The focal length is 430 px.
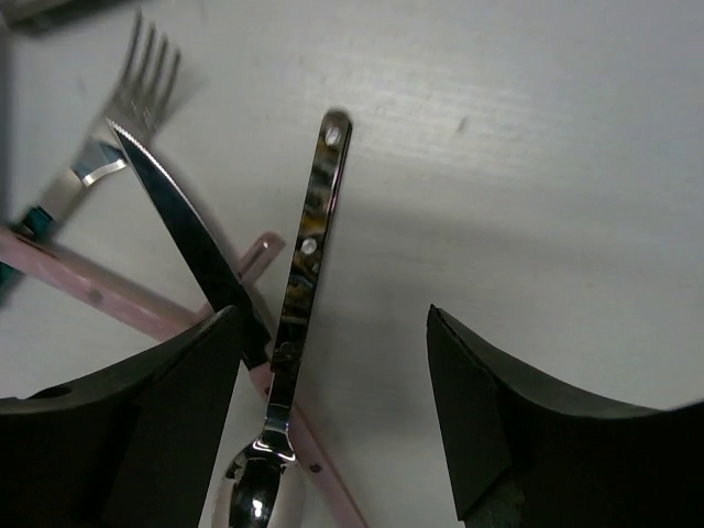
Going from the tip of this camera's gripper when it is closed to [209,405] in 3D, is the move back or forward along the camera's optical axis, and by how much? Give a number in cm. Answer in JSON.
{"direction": "back", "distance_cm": 3.5}

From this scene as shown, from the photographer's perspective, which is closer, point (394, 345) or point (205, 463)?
point (205, 463)

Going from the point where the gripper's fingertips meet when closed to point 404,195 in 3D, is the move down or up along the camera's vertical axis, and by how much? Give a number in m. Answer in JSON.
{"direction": "up", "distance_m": 0.049}

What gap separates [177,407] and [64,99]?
0.162m

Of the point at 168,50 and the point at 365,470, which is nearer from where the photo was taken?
the point at 168,50

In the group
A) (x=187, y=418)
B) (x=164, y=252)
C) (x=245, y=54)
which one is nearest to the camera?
(x=187, y=418)

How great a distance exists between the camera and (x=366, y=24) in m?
0.171

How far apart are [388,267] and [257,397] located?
0.090 meters

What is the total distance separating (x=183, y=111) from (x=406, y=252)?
113 mm

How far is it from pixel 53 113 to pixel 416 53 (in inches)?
6.20

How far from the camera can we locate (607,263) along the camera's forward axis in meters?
0.185

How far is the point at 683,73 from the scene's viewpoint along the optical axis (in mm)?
168

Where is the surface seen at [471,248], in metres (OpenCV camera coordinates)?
(0.052, -0.010, 0.187)

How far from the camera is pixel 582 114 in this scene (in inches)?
6.81

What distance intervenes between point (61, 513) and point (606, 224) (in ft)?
0.656

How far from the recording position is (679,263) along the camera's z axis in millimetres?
183

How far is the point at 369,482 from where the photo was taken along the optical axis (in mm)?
216

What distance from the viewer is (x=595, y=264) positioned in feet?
0.609

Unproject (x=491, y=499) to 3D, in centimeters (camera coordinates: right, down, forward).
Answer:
(2.7, 4.4, 8.2)

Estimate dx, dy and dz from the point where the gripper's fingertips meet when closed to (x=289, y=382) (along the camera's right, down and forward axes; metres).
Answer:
(-0.021, 0.033, 0.042)

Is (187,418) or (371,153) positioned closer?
(187,418)

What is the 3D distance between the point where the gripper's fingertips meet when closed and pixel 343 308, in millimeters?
47

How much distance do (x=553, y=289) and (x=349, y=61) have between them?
0.131m

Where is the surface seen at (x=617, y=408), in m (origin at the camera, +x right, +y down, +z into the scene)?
(0.042, 0.022, 0.068)

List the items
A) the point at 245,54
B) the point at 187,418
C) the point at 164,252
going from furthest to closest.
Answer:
the point at 164,252, the point at 245,54, the point at 187,418

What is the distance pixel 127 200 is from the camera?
0.629 feet

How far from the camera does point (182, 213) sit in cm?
18.4
